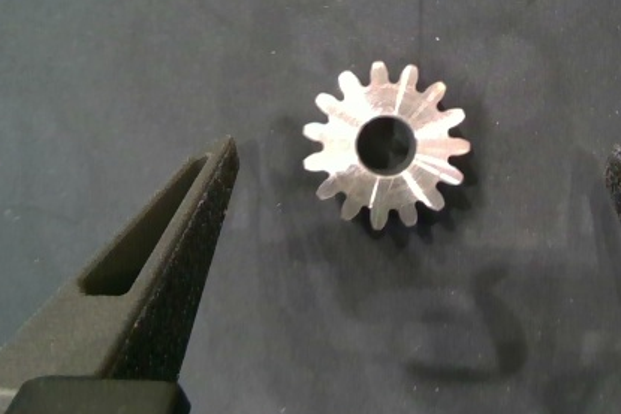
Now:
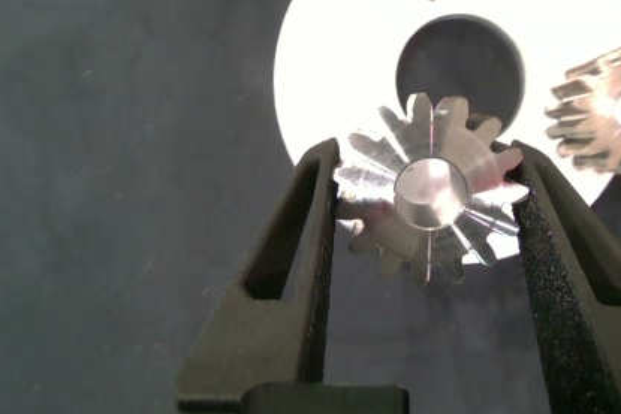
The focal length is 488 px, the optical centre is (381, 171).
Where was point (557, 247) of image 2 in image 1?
on the gripper
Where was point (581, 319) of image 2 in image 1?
on the gripper
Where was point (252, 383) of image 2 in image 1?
on the gripper
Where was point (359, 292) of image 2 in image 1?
out of view
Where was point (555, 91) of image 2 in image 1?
out of view
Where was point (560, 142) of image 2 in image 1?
out of view
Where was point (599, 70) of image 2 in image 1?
out of view
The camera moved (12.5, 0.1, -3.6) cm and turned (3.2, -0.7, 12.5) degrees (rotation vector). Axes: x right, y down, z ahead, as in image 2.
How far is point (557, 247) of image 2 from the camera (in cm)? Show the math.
In image 1: it moves with the camera, so can't triangulate
Estimated depth ≈ 8.7 cm
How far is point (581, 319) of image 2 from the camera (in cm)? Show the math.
In image 1: it moves with the camera, so can't triangulate
Estimated depth ≈ 7.6 cm
